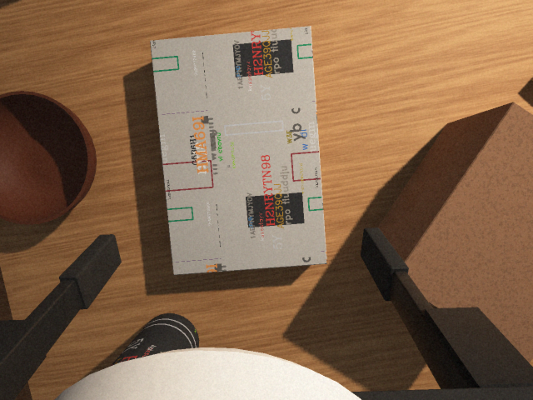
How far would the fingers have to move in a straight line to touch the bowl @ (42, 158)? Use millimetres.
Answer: 320 millimetres.
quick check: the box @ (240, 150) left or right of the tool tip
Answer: Left.
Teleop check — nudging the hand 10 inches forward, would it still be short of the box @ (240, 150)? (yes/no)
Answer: No.
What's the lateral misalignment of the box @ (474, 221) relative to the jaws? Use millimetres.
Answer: Right 179 millimetres.
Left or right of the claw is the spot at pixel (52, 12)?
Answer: Left.
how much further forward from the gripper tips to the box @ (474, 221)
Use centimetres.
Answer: 10.3 centimetres.
